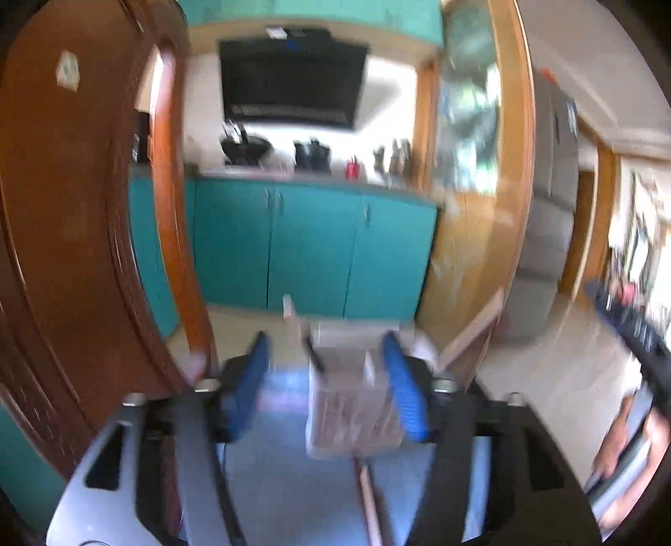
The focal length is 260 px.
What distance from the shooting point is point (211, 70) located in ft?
4.46

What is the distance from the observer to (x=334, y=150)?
161.4cm

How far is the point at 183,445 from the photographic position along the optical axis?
4.9 centimetres

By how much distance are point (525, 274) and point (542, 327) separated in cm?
56.7

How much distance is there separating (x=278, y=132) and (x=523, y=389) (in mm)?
2175

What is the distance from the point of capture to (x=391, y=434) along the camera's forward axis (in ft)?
0.95

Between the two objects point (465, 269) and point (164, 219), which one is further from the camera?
point (465, 269)

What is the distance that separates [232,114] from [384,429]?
1.85 metres

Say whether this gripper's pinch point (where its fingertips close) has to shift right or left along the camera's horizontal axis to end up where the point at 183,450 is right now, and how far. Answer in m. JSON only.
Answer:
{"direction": "left", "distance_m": 0.037}

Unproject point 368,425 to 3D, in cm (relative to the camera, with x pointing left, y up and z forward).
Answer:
(-5.5, -19.0, 27.3)

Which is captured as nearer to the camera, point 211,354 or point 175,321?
point 211,354

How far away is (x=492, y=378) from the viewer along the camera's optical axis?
1083 millimetres

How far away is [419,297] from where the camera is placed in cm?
143.3

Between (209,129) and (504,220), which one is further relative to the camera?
(209,129)

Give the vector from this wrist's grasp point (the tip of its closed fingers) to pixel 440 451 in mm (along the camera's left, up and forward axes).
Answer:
(-31, -14, -79)

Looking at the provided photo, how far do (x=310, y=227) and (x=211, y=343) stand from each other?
995 millimetres

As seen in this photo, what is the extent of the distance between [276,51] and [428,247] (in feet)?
4.76

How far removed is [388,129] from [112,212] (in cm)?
183.9

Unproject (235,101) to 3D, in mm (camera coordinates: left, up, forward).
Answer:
(585, 1110, 1357)

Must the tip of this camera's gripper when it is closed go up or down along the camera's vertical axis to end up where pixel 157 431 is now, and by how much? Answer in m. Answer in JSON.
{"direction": "down", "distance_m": 0.019}

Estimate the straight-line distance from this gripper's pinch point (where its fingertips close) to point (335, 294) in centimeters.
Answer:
127.4

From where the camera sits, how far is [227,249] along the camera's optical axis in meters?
1.29

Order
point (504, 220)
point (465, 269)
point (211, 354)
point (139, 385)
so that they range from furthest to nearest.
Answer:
point (465, 269) > point (504, 220) > point (211, 354) > point (139, 385)

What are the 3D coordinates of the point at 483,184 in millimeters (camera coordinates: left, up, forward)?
(-680, 369, 906)

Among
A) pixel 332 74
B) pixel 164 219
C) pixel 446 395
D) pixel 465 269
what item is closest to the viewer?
pixel 446 395

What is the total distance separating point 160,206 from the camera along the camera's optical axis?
251 mm

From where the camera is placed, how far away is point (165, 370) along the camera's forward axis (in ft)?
0.69
